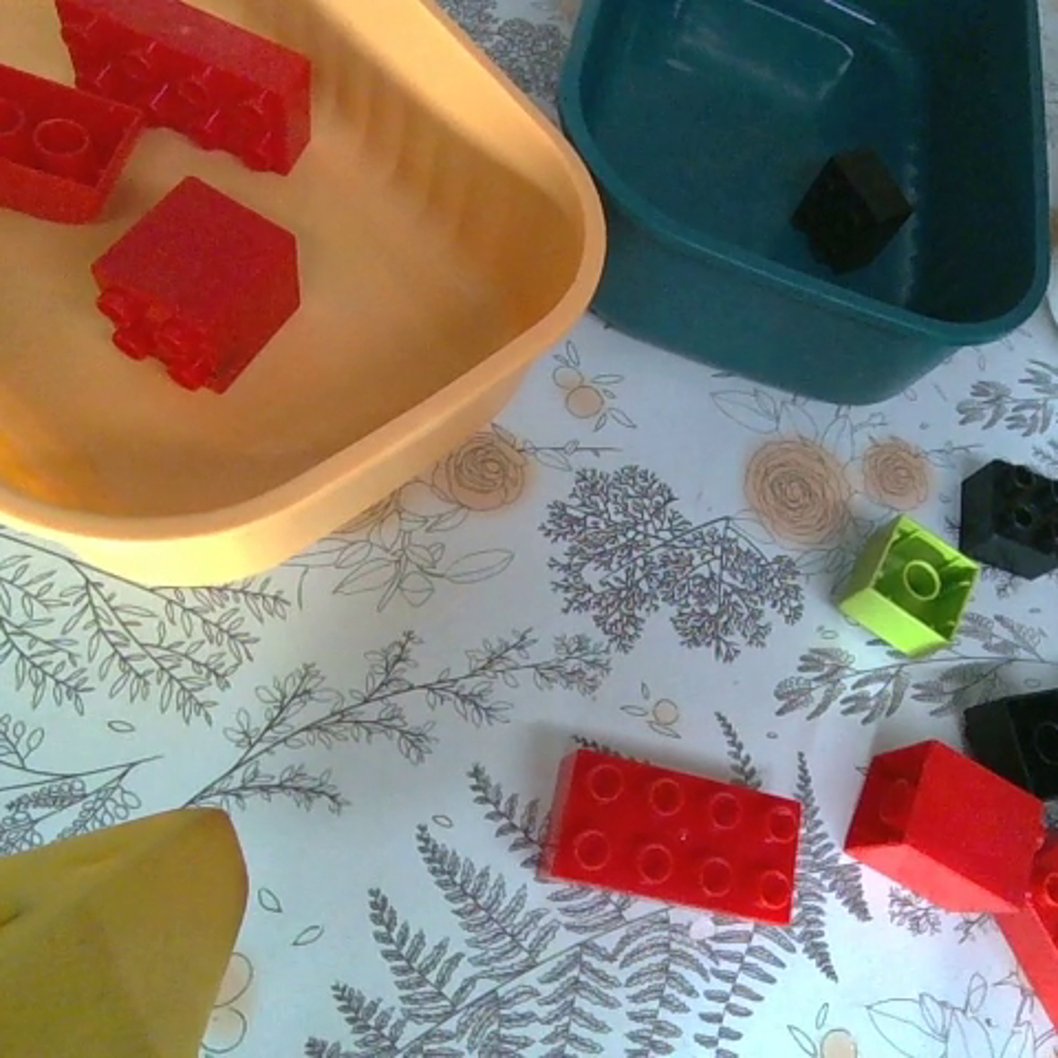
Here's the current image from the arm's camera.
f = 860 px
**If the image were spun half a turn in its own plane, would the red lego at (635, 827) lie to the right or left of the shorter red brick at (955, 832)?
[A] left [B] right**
[B] right

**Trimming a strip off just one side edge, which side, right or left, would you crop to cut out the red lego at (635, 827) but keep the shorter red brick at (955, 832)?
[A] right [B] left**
[B] left

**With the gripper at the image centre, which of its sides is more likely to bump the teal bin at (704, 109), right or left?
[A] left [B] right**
[B] right

